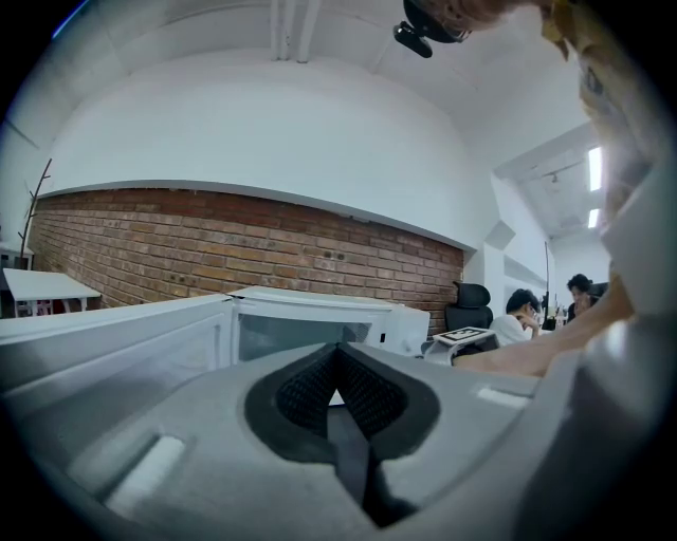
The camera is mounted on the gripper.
Q: nearer the camera? the point at (x=292, y=135) or the point at (x=357, y=124)
A) the point at (x=357, y=124)
B) the point at (x=292, y=135)
A: B
Q: nearer the camera? the point at (x=333, y=192) or the point at (x=442, y=271)
A) the point at (x=333, y=192)
B) the point at (x=442, y=271)
A: A
Q: nearer the camera? the point at (x=469, y=154) or the point at (x=304, y=244)
A) the point at (x=469, y=154)
B) the point at (x=304, y=244)
A: B
